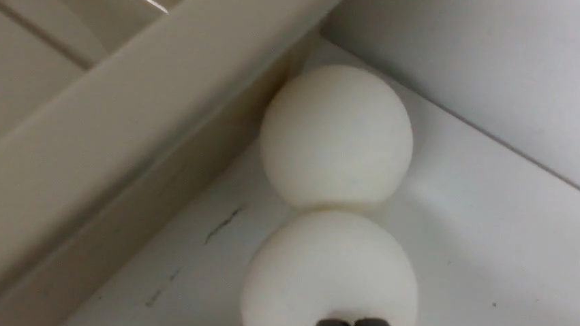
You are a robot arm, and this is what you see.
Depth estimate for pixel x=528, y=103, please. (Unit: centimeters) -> It's roughly 18.3 cm from the lens.
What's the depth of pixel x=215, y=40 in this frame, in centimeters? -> Pixel x=215, y=40 sits about 8.3 cm away.
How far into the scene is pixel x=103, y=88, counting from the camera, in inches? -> Close to 3.0 in.
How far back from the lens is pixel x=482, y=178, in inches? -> It's about 7.1 in away.
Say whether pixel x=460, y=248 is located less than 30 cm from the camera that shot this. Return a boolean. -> True
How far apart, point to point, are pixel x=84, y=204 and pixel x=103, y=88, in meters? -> I'd say 0.015 m.
